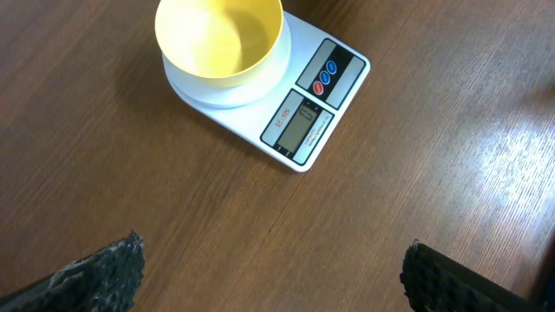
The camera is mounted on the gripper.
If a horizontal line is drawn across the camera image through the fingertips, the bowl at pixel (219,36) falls above it.
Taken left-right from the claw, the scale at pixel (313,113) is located 0.039 meters to the right.
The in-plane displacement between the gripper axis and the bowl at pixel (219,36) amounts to 0.062 meters to the left and 0.055 meters up.
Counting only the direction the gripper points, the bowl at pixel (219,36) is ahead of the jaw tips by 0.256 meters.
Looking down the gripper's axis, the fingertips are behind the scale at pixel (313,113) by 0.224 meters.
